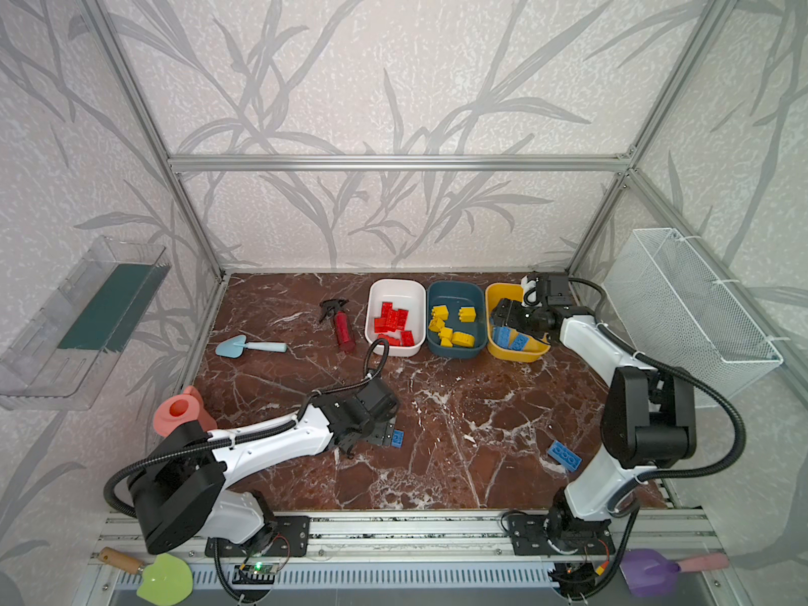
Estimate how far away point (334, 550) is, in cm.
73.7
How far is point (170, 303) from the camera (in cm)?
101.3
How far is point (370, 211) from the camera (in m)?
1.101
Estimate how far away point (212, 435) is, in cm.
46.3
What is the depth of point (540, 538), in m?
0.743
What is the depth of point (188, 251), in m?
1.100
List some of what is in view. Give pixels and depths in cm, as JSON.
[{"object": "purple toy shovel", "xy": [646, 572], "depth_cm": 70.1}]
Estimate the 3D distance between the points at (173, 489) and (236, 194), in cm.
82.0
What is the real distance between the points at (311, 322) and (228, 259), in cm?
38.5
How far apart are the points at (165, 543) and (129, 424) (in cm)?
53.8
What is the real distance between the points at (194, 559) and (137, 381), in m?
0.409
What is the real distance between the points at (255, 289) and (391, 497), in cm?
74.0
